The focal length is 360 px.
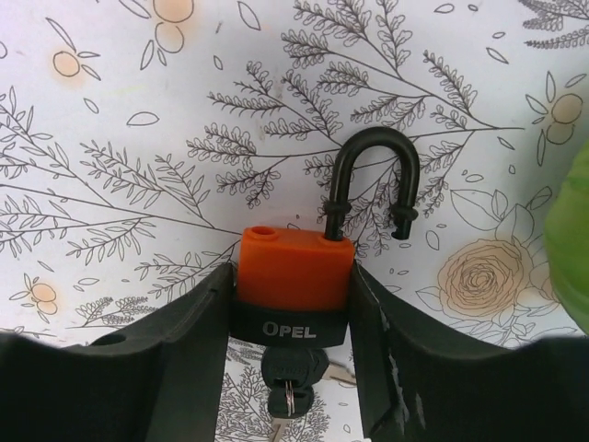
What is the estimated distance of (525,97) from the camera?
4.91 inches

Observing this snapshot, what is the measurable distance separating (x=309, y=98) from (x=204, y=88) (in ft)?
0.119

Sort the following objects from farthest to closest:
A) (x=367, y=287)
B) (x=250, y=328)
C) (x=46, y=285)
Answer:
(x=46, y=285) > (x=250, y=328) > (x=367, y=287)

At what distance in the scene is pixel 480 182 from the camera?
13.7 cm

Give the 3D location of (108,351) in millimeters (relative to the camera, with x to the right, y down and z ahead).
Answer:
(-31, 21, 60)

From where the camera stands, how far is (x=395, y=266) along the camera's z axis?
0.151 m

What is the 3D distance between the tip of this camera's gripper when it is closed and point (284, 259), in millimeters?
22

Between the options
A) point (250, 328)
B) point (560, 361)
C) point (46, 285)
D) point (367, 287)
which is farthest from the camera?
point (46, 285)

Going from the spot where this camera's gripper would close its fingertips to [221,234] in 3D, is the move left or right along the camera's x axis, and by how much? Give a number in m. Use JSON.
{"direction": "left", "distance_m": 0.028}

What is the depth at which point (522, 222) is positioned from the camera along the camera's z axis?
14.3 cm

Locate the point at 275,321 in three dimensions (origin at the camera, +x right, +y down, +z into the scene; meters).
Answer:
(-0.007, 0.036, 0.133)

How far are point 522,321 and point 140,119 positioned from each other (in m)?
0.181

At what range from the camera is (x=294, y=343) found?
136mm

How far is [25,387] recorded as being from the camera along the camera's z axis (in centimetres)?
3.7

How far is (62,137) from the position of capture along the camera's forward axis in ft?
0.427

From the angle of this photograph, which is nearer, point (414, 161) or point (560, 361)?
point (560, 361)

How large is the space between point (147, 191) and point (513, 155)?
13.8cm

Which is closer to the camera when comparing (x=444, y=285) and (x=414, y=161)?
(x=414, y=161)

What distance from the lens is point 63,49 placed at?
0.389 ft

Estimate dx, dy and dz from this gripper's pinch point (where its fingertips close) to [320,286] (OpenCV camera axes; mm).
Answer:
(11, 3, -17)

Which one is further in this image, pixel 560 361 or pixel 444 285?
pixel 444 285

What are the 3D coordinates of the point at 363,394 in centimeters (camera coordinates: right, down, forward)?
(2.1, 5.1, 10.7)

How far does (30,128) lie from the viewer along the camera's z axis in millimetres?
129

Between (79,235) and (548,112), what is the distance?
18.4 centimetres

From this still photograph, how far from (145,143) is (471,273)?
0.141m

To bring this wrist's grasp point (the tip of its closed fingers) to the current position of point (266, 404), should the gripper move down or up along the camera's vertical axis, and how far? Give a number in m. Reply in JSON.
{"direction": "down", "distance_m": 0.072}

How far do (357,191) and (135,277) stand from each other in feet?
0.326
